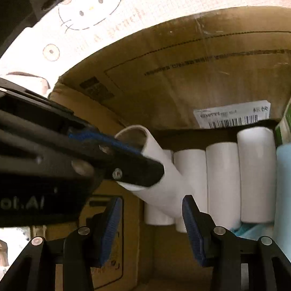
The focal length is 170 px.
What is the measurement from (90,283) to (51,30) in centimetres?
49.8

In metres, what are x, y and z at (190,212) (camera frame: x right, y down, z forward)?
(0.028, 0.041, 0.093)

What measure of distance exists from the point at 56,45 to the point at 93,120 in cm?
35.9

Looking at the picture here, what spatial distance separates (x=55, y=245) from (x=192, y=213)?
7.9cm

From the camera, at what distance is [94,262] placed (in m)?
0.057

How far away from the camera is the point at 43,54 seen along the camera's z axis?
35.8cm

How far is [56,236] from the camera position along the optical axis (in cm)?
10.9

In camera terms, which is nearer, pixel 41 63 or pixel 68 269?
pixel 68 269

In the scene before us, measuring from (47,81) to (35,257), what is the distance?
0.548 metres

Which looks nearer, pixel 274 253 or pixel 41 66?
pixel 274 253

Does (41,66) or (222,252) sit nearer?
(222,252)

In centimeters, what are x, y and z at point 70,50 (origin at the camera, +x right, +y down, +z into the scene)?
(-20.4, -25.9, 35.9)

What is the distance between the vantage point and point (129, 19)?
0.301 meters

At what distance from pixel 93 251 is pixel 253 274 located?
0.079m

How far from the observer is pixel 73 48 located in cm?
35.7

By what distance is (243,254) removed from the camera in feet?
0.184

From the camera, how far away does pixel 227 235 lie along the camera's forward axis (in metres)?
0.068

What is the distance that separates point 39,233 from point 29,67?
0.521m

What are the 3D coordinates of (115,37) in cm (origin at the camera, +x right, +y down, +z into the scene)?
(-7.4, -26.3, 33.4)

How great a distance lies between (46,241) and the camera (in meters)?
0.061

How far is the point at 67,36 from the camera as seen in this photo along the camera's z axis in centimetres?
32.8
